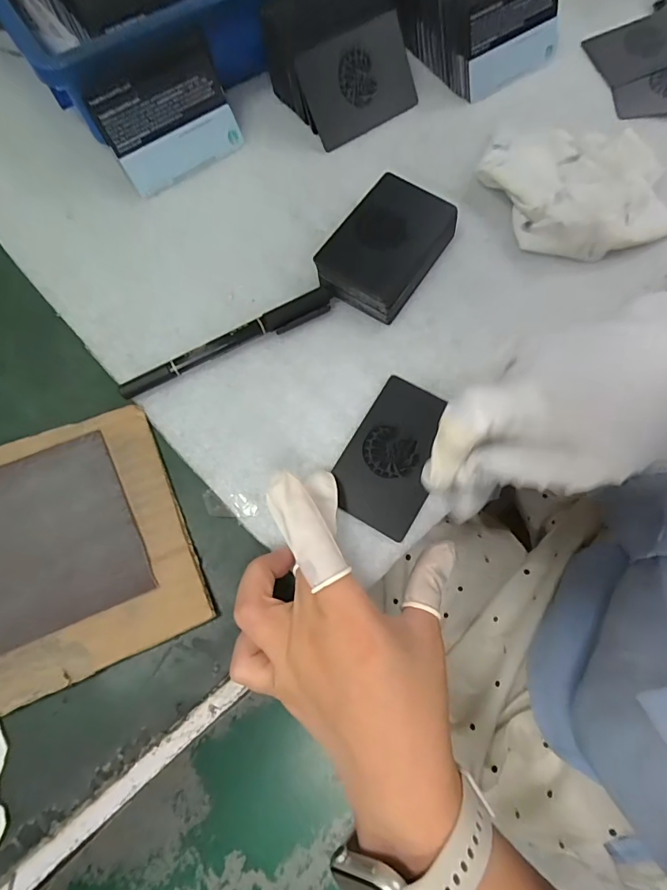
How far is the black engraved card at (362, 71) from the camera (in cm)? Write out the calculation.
Opposite edges: (306, 105), (407, 58)
True span parallel to the image plane ≈ 7.9 cm
Apparent span = √((407 - 306)² + (105 - 58)²) = 111 px
Focal length ≈ 450 px
Depth = focal length × true span / apparent span = 450 × 7.9 / 111 = 32.0 cm
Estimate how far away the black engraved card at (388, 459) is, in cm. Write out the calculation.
Opposite edges: (431, 393), (358, 521)
True span parallel to the image plane ≈ 8.4 cm
Apparent span = √((431 - 358)² + (521 - 393)²) = 147 px
Depth = focal length × true span / apparent span = 450 × 8.4 / 147 = 25.7 cm
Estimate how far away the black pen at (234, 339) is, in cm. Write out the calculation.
Opposite edges: (124, 397), (333, 294)
True span parallel to the image plane ≈ 14.2 cm
Apparent span = √((333 - 124)² + (397 - 294)²) = 233 px
Depth = focal length × true span / apparent span = 450 × 14.2 / 233 = 27.4 cm
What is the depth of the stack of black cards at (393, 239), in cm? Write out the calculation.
Opposite edges: (424, 190), (344, 301)
True span parallel to the image plane ≈ 8.8 cm
Apparent span = √((424 - 344)² + (301 - 190)²) = 137 px
Depth = focal length × true span / apparent span = 450 × 8.8 / 137 = 28.9 cm
